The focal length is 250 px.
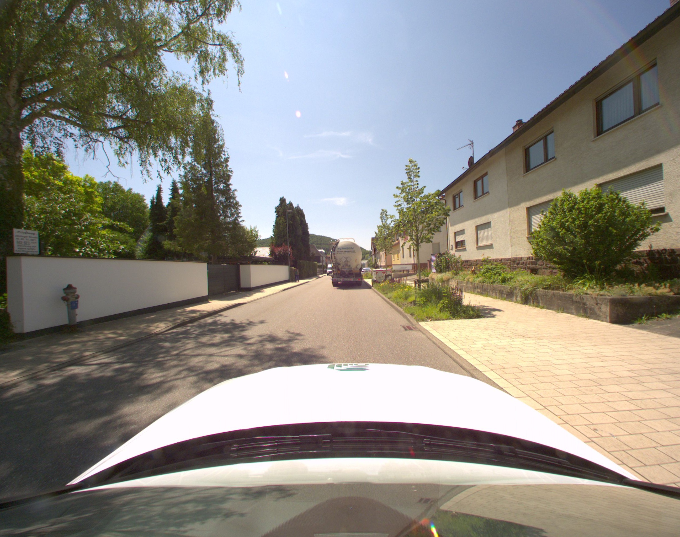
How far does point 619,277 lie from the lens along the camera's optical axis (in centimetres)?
688

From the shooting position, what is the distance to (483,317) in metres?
6.86

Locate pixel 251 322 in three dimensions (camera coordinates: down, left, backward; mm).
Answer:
(1631, 2754, -7550)

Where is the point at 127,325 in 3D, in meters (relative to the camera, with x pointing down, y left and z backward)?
(1.56, 5.87, -6.86)

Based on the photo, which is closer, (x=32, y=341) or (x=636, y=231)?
(x=32, y=341)

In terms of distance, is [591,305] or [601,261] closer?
[591,305]

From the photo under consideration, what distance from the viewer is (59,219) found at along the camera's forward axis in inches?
378

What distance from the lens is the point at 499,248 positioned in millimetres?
14120

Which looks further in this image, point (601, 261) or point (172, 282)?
point (172, 282)

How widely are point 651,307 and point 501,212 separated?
9.32m

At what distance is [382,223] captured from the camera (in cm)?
1742

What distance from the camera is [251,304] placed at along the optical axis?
1175 cm

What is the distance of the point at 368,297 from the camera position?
511 inches

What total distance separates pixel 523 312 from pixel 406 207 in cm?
483

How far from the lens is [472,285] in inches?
456

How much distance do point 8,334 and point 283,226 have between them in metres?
35.2

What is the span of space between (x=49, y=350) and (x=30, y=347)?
540mm

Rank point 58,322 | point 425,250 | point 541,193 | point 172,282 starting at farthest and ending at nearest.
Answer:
1. point 425,250
2. point 541,193
3. point 172,282
4. point 58,322

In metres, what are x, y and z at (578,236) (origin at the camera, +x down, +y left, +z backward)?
(-0.82, -6.39, -6.96)

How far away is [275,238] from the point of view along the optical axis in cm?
3814

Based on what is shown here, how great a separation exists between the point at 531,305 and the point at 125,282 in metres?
12.5

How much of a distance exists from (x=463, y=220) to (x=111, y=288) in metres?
19.1

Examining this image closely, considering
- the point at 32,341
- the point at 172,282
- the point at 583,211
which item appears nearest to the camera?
the point at 32,341
